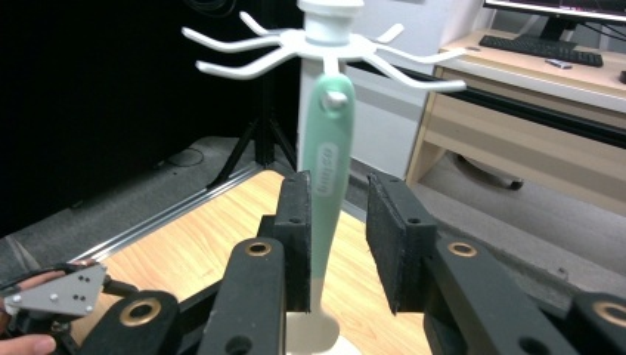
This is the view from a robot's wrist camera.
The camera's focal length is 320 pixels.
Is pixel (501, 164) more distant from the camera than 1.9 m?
no
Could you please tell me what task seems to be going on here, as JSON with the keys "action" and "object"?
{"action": "grasping, or hanging up or taking down", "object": "green-handled utensil on a white rack"}
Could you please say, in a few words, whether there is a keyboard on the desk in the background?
Yes, there is.
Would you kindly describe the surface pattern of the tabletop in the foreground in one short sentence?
The tabletop has a light wood-grain pattern.
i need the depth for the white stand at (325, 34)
0.12 m
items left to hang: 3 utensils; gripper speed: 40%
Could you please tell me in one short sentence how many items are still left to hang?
There are 3 utensils left to hang.
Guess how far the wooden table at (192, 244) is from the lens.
0.57 m
